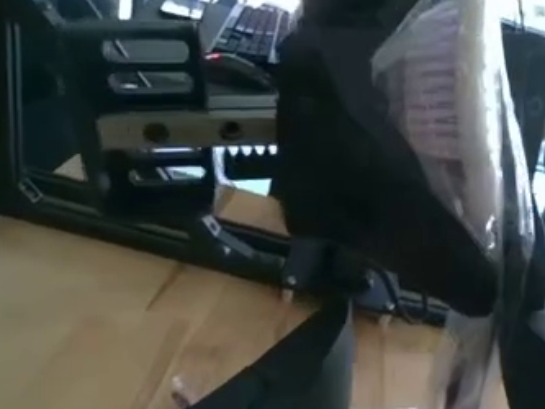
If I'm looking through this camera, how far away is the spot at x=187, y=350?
It's roughly 18.7 inches from the lens.
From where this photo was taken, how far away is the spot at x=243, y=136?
Approximately 6.1 inches.
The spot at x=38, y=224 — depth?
Approximately 23.3 inches.
